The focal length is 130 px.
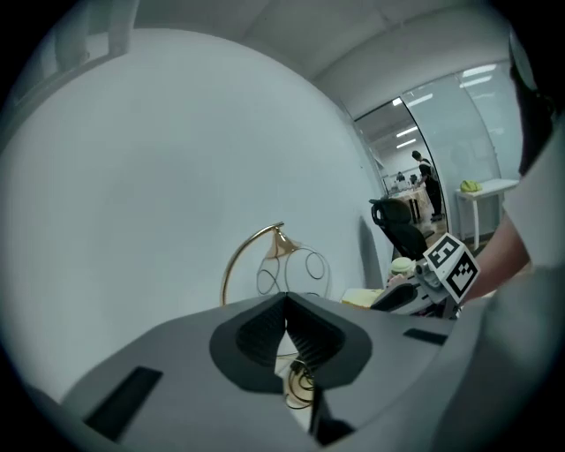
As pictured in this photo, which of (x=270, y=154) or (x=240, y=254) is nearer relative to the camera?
(x=240, y=254)

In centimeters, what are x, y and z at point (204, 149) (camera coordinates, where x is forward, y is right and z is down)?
(26.9, -19.1, -18.6)

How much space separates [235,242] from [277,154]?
0.336m

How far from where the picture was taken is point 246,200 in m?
0.325

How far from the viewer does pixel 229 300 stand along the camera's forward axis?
24.8 centimetres

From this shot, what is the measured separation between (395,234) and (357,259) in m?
0.288

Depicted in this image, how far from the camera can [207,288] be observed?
0.227 meters

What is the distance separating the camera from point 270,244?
0.347m

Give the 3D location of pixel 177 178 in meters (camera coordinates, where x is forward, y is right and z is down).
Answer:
(0.222, -0.218, -0.098)

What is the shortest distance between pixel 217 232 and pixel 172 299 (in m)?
0.158

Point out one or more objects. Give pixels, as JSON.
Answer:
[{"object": "lamp", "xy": [284, 265]}]

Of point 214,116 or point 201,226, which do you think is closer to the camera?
point 201,226

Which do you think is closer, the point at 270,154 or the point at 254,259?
the point at 254,259

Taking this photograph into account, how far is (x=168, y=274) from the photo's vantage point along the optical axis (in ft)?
0.613

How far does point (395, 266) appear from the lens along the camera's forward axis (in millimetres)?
323

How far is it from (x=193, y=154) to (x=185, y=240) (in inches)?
7.68

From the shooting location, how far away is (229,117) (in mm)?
328

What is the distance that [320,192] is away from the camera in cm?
56.6
